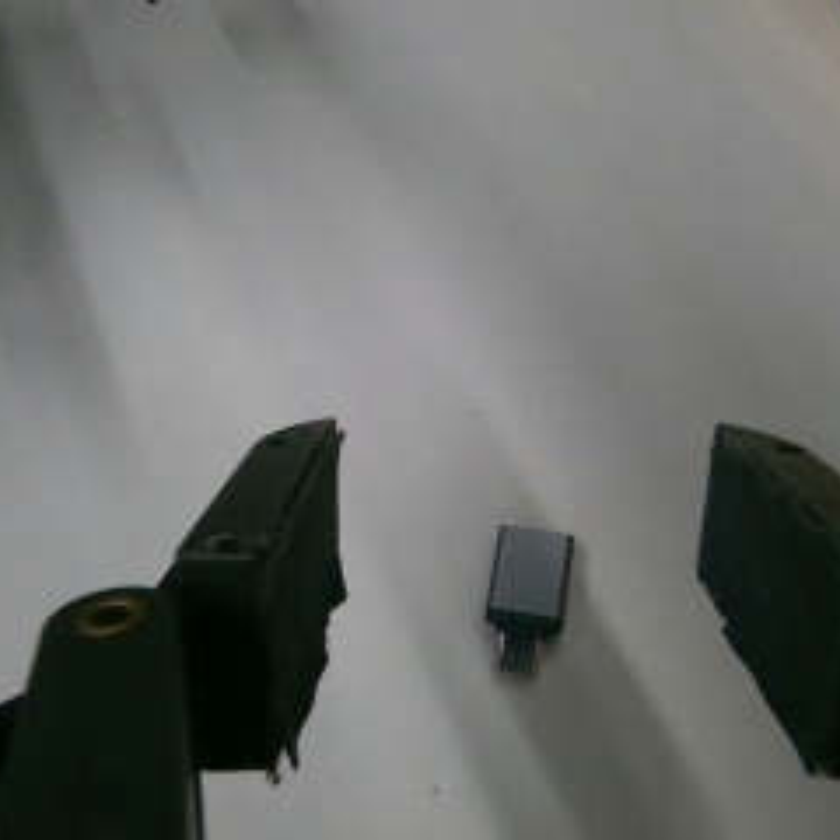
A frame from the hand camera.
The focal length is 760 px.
Q: Before I pick it up, is the small dark adapter wider than 2.9 cm?
A: Nope.
